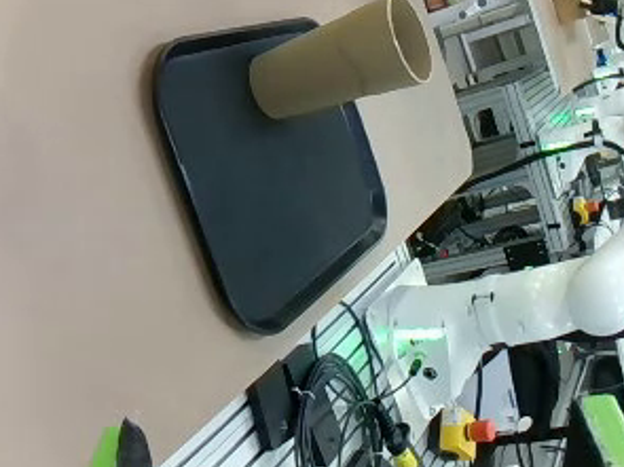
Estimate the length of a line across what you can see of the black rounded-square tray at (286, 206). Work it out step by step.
Real span ≈ 26.6 cm
Opposite edges: (226, 32), (320, 294)
Apparent span = √((320 - 226)² + (294 - 32)²) = 278 px
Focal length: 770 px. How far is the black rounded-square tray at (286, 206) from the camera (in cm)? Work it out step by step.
Depth = focal length × real span / apparent span = 770 × 26.6 / 278 = 73.7 cm
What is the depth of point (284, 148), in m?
0.752
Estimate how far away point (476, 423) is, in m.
1.250
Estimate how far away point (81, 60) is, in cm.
54.2
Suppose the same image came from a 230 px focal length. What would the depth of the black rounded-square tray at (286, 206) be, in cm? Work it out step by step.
Depth = focal length × real span / apparent span = 230 × 26.6 / 278 = 22.0 cm
